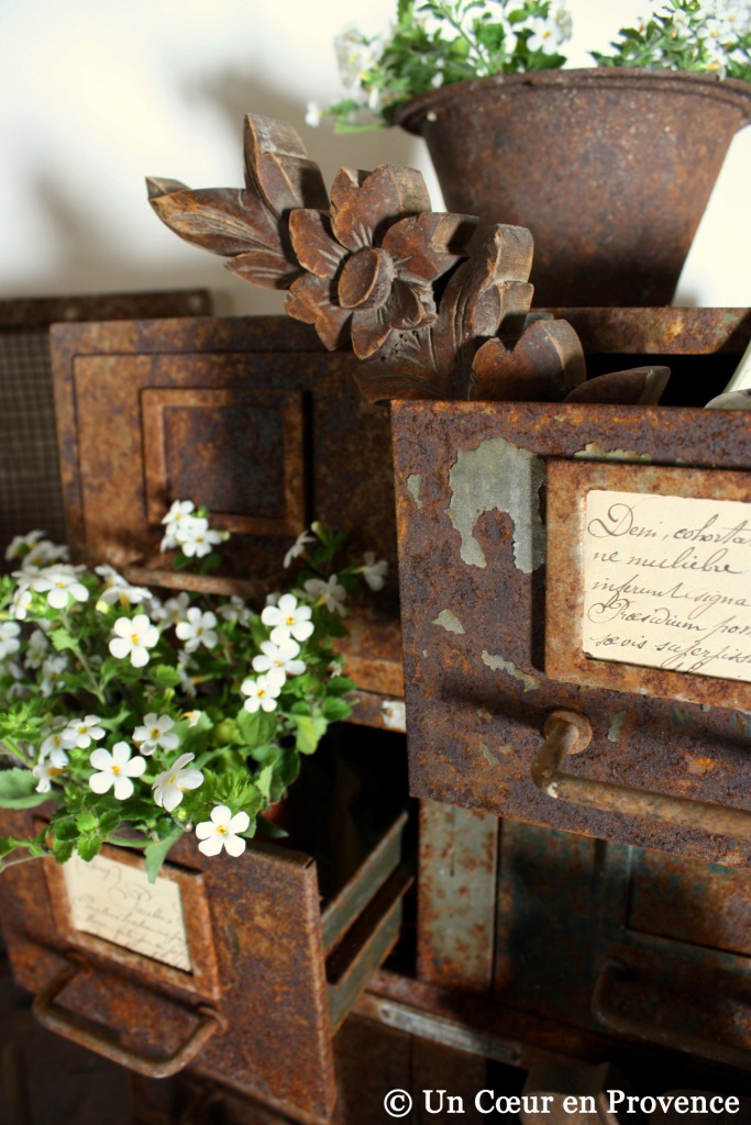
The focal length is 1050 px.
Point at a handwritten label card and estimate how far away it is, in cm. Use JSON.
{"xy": [129, 909], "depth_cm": 47.1}
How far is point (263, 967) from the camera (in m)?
0.443
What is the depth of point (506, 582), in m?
0.363
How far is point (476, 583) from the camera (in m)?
0.369
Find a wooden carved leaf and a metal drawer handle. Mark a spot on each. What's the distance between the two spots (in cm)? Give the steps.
Wooden carved leaf: at (482, 303), depth ≈ 36.8 cm
Metal drawer handle: at (108, 1044), depth ≈ 47.5 cm
Offset in the image plane ≈ 34.7 cm
Depth offset = 47.5 - 36.8 = 10.7 cm
Total distance = √(offset in the image plane² + depth offset²) = √(34.7² + 10.7²) = 36.3 cm
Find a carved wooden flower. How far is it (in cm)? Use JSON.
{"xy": [373, 259], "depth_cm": 38.0}
